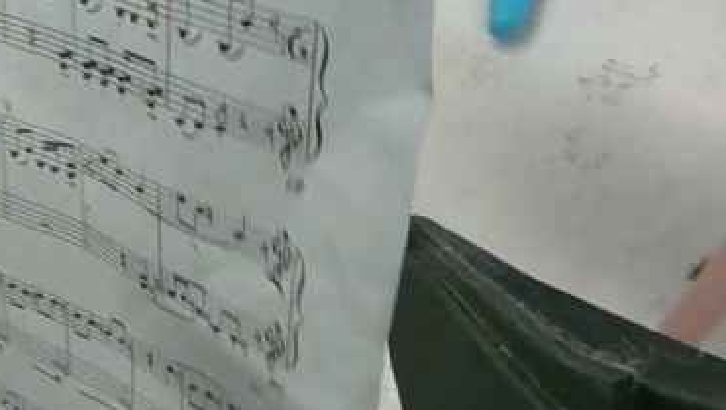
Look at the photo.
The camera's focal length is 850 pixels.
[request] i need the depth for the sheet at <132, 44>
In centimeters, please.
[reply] 15.9 cm
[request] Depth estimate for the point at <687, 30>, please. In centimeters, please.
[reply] 48.2 cm
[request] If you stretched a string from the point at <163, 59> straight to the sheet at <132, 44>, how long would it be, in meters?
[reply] 0.008 m
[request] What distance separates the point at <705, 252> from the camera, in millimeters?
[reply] 429 mm
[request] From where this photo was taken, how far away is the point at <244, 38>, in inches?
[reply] 5.7 in
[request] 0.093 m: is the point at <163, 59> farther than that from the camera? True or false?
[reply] true
